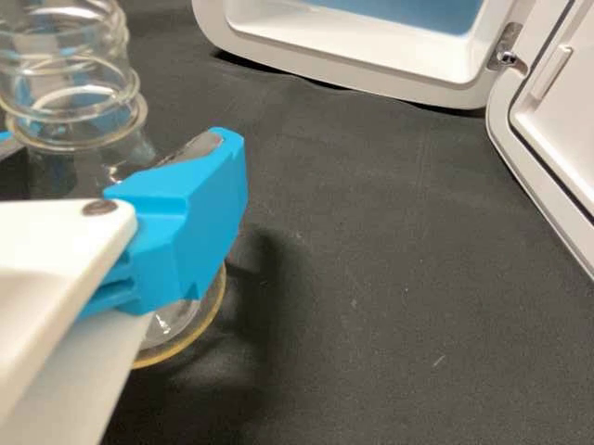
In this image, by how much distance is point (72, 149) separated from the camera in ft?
0.37

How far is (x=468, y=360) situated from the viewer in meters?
0.20

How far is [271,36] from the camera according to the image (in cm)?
33.9

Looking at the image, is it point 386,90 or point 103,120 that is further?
point 386,90

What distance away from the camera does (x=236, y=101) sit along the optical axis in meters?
0.32

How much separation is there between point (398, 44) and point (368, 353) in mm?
276

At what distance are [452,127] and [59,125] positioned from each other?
29.2 centimetres

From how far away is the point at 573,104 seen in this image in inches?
9.62

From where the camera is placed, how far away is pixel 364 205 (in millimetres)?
260

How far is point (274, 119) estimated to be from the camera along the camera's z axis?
31.3 cm

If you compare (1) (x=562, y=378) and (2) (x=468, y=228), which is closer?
(1) (x=562, y=378)

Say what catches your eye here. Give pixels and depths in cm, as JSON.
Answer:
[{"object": "open door", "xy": [557, 120], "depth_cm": 25.6}]

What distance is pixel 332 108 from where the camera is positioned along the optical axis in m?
0.33

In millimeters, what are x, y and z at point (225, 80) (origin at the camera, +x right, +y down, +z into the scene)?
(-57, -121, 342)

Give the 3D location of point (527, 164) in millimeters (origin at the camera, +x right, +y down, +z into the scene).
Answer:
(157, -39, 273)

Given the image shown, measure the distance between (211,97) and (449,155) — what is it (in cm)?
19.0

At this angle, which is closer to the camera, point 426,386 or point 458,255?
point 426,386

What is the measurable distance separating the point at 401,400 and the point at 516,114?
0.21 meters
